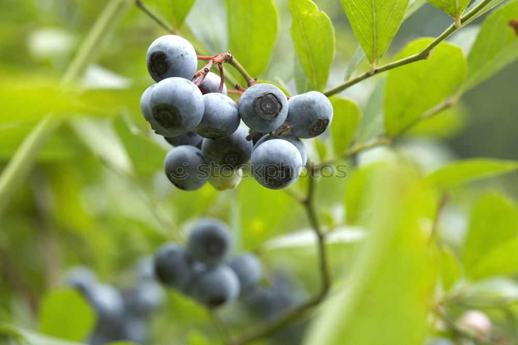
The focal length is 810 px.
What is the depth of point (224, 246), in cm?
30.6
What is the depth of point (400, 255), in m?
0.14
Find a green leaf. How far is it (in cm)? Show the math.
Position in the image: (421, 84)
Opposite edges: (385, 129), (456, 45)
Size in the image = sqrt((456 - 385)^2 + (129 - 45)^2) = 110 px
Physical size: about 3.4 cm
Depth = focal length * physical size / size in the image = 810 * 3.4 / 110 = 25.0 cm
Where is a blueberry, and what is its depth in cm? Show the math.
Position in the image: (175, 106)
Opposite edges: (162, 134), (187, 80)
Size in the image = sqrt((187 - 162)^2 + (134 - 80)^2) = 60 px
Physical size: about 1.5 cm
Depth = focal length * physical size / size in the image = 810 * 1.5 / 60 = 20.2 cm
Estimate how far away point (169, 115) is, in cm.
19.6
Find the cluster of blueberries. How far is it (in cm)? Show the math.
Position in the image: (222, 118)
Opposite edges: (145, 92), (306, 153)
Size in the image = sqrt((306 - 145)^2 + (153 - 92)^2) = 172 px
Physical size: about 4.3 cm
Depth = focal length * physical size / size in the image = 810 * 4.3 / 172 = 20.2 cm
